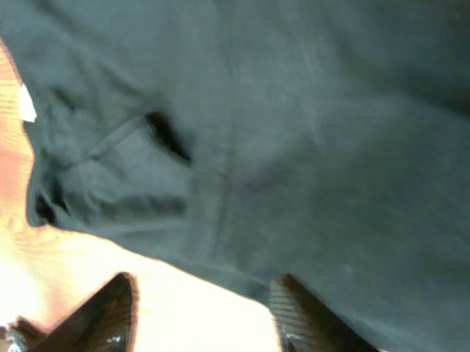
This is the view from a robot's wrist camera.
the black garment at 289,128 approach depth from the fingertips (cm): 9.4
up/down move to align with the black garment at 289,128 (tool frame) (cm): up: 1.6
